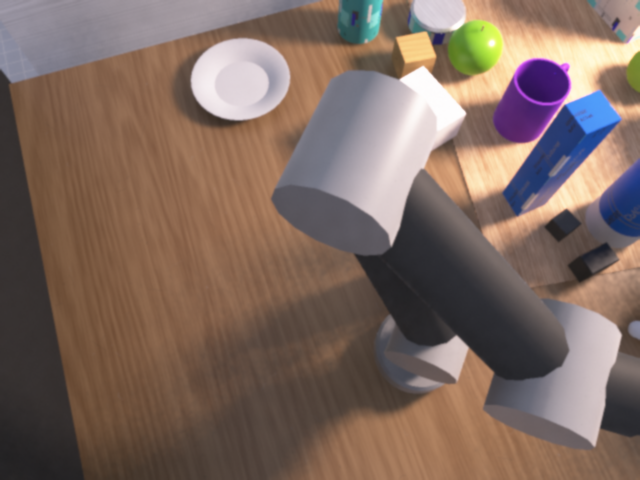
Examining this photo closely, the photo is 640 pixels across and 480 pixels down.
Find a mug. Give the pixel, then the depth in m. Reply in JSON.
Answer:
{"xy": [525, 112], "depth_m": 0.762}

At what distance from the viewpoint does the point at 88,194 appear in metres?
0.788

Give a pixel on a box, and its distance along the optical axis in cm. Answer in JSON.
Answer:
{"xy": [561, 151], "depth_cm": 63.5}

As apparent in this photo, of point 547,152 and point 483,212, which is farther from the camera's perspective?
point 483,212

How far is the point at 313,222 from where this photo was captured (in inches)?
14.06

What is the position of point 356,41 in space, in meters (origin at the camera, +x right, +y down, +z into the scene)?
(0.056, -0.305, 0.878)

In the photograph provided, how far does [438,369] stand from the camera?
0.563 meters

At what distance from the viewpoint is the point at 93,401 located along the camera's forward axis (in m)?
0.688

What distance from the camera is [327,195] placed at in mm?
314

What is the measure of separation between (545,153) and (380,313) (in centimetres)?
27.7

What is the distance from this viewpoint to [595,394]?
1.293 ft

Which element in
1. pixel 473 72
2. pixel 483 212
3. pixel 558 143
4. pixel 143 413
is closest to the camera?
pixel 558 143

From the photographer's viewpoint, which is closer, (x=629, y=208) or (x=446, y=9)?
(x=629, y=208)

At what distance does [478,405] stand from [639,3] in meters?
0.630

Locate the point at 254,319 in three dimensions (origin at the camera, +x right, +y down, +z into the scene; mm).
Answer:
(-83, 101, 728)

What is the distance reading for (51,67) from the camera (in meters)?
1.124

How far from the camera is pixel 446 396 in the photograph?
69.6 centimetres

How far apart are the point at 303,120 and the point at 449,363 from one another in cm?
43.3

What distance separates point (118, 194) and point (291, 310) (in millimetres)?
292
